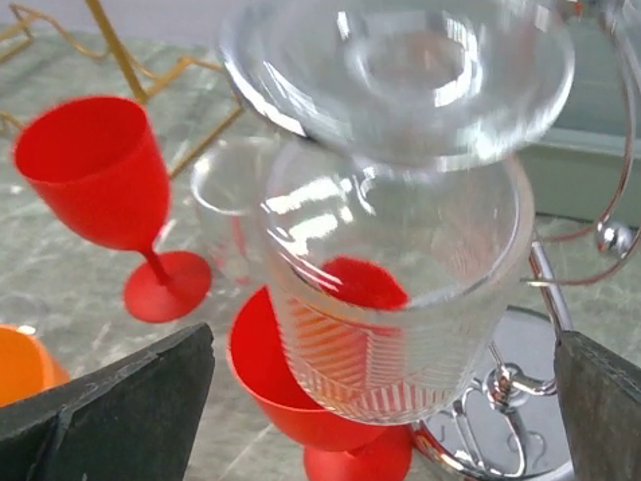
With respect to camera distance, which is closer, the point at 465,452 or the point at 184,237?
the point at 465,452

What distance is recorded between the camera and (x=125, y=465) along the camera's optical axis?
10.8cm

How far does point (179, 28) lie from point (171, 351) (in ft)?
2.321

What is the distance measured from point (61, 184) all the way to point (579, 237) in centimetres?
39.5

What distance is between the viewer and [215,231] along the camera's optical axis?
0.330 m

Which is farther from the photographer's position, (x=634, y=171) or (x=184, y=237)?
(x=184, y=237)

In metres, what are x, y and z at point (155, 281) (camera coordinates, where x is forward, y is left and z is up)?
(0.522, 0.139, -0.036)

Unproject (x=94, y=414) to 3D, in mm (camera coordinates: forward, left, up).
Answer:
(98, 36, -28)

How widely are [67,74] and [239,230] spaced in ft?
1.761

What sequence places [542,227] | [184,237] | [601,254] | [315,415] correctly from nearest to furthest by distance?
[315,415]
[601,254]
[542,227]
[184,237]

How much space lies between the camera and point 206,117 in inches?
26.21

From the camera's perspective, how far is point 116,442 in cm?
10.5

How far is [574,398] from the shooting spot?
0.122 m

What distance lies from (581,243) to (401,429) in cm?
23.1

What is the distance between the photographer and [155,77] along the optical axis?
724 mm

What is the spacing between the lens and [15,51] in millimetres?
805

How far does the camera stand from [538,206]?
1.625ft

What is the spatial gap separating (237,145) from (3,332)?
152 mm

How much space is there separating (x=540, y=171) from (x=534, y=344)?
0.140 meters

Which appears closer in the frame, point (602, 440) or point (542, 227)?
point (602, 440)

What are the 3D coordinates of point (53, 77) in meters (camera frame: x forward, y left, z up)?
(0.756, 0.316, 0.194)

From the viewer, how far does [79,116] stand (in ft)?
1.394

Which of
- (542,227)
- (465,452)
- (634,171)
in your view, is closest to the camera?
(465,452)
